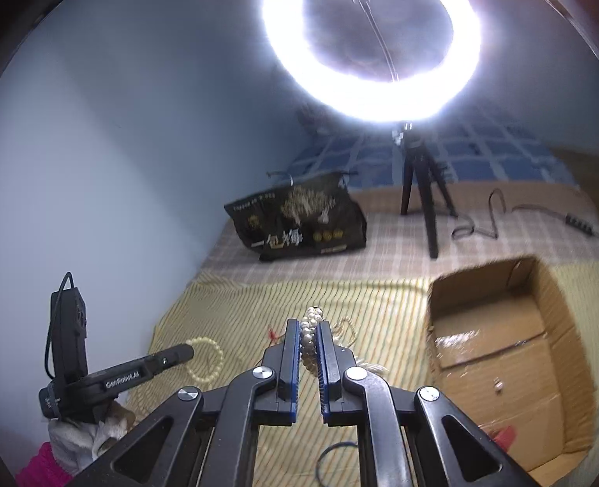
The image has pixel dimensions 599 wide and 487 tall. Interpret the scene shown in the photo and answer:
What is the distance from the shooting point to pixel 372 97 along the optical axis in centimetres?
25.4

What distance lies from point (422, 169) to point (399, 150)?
44.8 centimetres

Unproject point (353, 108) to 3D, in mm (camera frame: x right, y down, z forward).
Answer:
(68, -177, 270)

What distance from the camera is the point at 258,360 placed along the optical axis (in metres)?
0.33

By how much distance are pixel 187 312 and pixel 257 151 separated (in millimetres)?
598

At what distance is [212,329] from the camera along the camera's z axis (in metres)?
0.41

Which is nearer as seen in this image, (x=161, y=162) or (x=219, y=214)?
(x=161, y=162)

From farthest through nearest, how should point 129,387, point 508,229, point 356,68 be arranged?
point 508,229
point 356,68
point 129,387

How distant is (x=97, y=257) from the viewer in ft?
1.22

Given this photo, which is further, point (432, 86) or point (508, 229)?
point (508, 229)

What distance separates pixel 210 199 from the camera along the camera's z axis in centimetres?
65.0

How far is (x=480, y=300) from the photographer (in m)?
0.24

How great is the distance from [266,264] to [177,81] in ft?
1.96

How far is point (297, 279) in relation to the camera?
42.4 cm

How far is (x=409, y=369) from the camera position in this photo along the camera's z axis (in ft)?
0.76

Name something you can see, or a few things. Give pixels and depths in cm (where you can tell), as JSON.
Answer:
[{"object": "dark blue bangle", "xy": [337, 472]}, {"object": "multi-strand pearl necklace", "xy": [310, 339]}, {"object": "red watch", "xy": [504, 435]}, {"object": "open cardboard box", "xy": [485, 297], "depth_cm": 23.7}, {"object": "small pearl", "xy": [496, 385]}]

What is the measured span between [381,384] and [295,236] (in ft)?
1.24

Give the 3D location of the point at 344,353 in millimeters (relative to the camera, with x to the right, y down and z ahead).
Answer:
(18, 43, 87)
